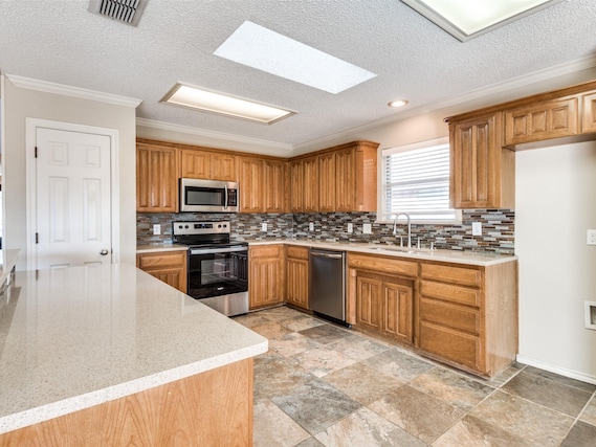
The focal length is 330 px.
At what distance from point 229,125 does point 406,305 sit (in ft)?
9.84

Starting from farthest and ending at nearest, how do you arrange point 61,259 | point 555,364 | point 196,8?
point 61,259
point 555,364
point 196,8

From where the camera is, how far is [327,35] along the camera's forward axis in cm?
213

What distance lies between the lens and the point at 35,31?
217 cm

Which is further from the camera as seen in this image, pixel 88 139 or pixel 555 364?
pixel 88 139

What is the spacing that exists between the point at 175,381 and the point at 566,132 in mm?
2809

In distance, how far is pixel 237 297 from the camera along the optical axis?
13.8 feet

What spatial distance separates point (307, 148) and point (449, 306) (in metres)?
3.33

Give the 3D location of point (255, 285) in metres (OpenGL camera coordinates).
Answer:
(-0.56, -0.81, -4.40)

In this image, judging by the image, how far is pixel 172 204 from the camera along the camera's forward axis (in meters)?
4.15

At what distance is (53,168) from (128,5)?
184 centimetres

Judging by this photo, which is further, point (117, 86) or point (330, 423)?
point (117, 86)

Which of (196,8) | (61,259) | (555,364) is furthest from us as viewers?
(61,259)

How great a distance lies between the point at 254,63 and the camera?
8.43ft

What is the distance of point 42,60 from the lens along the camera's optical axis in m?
2.54

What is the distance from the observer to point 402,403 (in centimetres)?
219

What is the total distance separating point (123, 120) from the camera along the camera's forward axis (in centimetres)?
334

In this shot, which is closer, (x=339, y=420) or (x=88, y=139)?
(x=339, y=420)

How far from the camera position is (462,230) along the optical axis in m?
3.19

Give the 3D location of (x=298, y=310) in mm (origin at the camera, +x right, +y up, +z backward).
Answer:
(5, -1160, -4460)

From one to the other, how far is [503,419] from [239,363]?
195 cm

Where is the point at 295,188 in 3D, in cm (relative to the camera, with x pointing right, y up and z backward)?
(-3, 52, -505)

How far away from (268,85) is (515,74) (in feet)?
6.80
